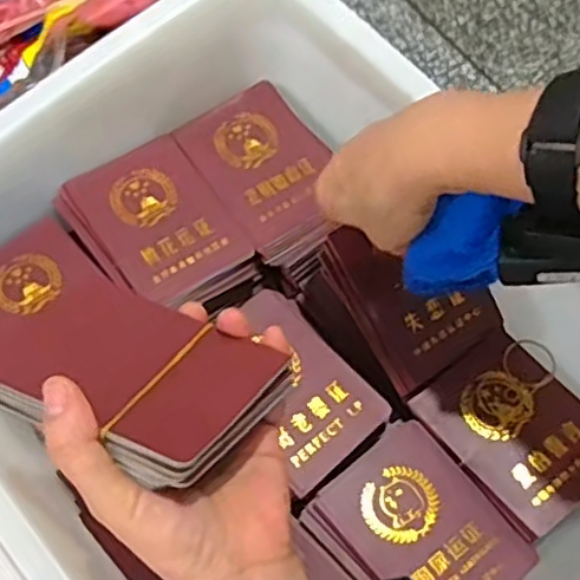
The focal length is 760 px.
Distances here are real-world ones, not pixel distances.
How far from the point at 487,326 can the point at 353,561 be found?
18.1 centimetres

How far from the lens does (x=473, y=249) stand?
42.1 centimetres

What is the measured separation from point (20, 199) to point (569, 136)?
1.224 ft

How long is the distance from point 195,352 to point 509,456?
237 mm

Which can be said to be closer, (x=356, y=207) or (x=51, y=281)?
(x=356, y=207)

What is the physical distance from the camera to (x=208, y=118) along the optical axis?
0.582 metres

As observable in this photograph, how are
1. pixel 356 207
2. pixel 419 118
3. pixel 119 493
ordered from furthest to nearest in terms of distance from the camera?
pixel 356 207, pixel 419 118, pixel 119 493

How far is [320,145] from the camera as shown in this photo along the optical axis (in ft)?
1.879

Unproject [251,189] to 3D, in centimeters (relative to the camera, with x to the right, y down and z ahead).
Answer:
(-2.7, -7.0, 55.3)

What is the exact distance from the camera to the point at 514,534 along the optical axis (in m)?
0.455

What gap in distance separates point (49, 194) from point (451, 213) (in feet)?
0.960

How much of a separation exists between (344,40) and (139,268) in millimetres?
198

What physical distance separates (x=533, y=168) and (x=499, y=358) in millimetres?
201

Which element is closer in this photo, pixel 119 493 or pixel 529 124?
pixel 119 493

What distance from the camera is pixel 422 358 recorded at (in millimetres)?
500

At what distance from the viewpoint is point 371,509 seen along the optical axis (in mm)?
458

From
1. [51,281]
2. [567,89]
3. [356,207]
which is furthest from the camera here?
[51,281]

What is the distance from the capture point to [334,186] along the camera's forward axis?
42.7cm

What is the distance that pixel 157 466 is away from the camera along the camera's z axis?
0.957ft

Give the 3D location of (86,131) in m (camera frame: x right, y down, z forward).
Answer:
(-0.136, -0.104, 0.532)

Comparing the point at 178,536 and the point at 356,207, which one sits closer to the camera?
the point at 178,536

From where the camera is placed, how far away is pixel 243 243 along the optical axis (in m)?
0.528

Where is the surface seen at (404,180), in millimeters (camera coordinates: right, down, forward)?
(56, -52, 375)
